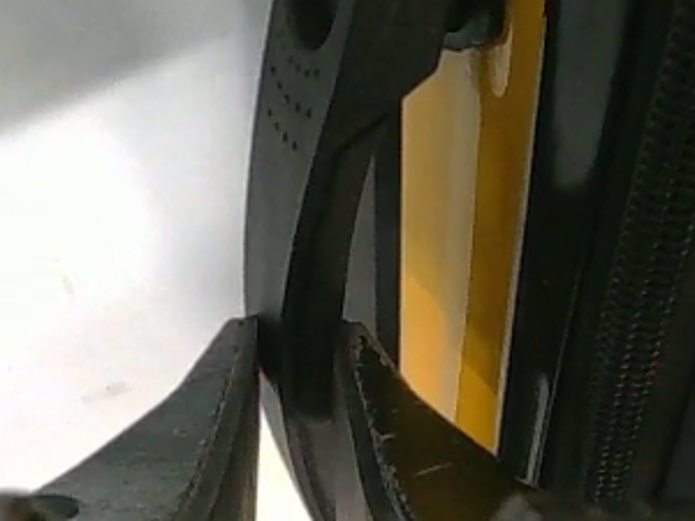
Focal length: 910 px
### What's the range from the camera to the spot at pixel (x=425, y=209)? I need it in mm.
Somewhere near 155 millimeters.

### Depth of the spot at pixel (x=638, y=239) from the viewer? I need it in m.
0.112 meters from the camera.

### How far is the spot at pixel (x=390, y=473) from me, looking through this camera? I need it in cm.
Around 8.6 centimeters.

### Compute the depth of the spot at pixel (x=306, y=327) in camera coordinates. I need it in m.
The camera is 0.136 meters from the spot at pixel (x=306, y=327).

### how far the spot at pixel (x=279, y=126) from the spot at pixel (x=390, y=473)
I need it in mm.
The distance is about 57 millimeters.

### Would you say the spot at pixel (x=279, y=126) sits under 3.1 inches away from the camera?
nope

